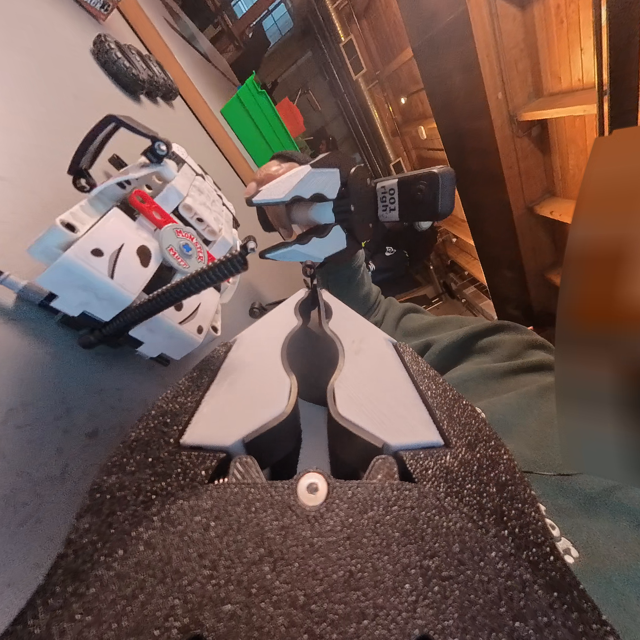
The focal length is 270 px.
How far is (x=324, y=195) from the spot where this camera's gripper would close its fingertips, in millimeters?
123

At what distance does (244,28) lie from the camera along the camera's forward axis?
376.9 centimetres

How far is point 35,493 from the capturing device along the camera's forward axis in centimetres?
10.3

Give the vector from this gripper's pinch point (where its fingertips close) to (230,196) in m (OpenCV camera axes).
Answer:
(-0.156, -0.202, 0.318)

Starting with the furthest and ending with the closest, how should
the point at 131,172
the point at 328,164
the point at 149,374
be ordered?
the point at 328,164 > the point at 149,374 > the point at 131,172

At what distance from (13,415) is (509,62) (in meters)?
4.62

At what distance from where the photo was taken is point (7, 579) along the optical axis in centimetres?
8.8

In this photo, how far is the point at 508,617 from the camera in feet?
0.12

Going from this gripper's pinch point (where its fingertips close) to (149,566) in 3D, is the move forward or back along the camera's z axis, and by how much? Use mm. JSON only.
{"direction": "back", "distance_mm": 110}

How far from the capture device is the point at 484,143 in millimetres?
3397

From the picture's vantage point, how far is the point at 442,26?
9.254 feet

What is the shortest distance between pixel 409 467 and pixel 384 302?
1.467ft

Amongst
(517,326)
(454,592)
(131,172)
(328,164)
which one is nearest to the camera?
(454,592)

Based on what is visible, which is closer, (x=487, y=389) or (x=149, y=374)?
(x=149, y=374)

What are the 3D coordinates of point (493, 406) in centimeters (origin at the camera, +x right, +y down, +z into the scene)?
(20.0, 10.0, 31.1)

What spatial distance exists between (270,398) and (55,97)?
12.47 inches

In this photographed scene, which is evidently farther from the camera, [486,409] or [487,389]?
[487,389]

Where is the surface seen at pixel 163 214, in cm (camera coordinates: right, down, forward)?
(-7.2, -4.9, 12.4)

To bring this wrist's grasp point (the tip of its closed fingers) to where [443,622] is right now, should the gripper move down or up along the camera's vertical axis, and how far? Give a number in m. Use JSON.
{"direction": "down", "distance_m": 0.057}

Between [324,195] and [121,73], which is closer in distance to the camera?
[324,195]

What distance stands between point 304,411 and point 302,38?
21.388 ft

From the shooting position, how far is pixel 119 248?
0.10 metres

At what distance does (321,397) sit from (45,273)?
0.986 feet

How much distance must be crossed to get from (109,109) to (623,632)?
1.959 ft

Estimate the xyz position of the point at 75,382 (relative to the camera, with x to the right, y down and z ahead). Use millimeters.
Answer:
(-120, 31, 132)

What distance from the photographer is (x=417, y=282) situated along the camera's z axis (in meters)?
1.27

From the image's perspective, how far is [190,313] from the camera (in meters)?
0.12
